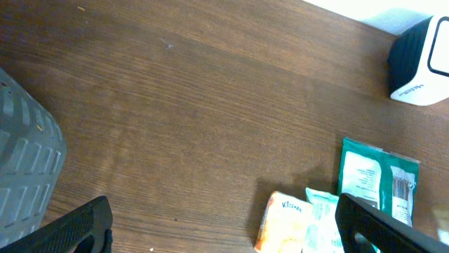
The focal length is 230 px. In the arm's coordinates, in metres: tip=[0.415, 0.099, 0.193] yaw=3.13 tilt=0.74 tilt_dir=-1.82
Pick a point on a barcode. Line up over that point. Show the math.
Barcode: at (401, 185)
Spot straight below the gripper: (189, 194)
Error right in the picture: about 0.320 m
Error up in the picture: about 0.013 m
Picture right, in the arm's axes = (cos(yaw), sin(yaw)) = (cos(3.13), sin(3.13)) = (-1.000, 0.012)
Picture up, in the arm's axes = (-sin(yaw), cos(yaw)) = (-0.012, -1.000)
Move = error right * picture right + error up * picture up = 0.320 * (-1.000, 0.012) + 0.013 * (-0.012, -1.000) = (-0.320, -0.009) m
Target = tip + move = (0.415, 0.099) + (-0.320, -0.009) = (0.095, 0.090) m
Length of the move = sqrt((-0.320)^2 + (-0.009)^2) = 0.320 m
Lined up to begin with (within 0.02 m)? 0.320 >= 0.02, so no
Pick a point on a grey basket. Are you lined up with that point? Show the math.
Grey basket: at (33, 147)
Spot straight below the gripper: (189, 194)
Error right in the picture: about -0.135 m
Error up in the picture: about 0.037 m
Picture right, in the arm's axes = (cos(yaw), sin(yaw)) = (cos(3.13), sin(3.13)) = (-1.000, 0.012)
Picture up, in the arm's axes = (-sin(yaw), cos(yaw)) = (-0.012, -1.000)
Move = error right * picture right + error up * picture up = -0.135 * (-1.000, 0.012) + 0.037 * (-0.012, -1.000) = (0.135, -0.039) m
Target = tip + move = (0.415, 0.099) + (0.135, -0.039) = (0.550, 0.060) m
Length of the move = sqrt(0.135^2 + (-0.039)^2) = 0.141 m
Lined up (within 0.02 m)? 0.141 >= 0.02, so no
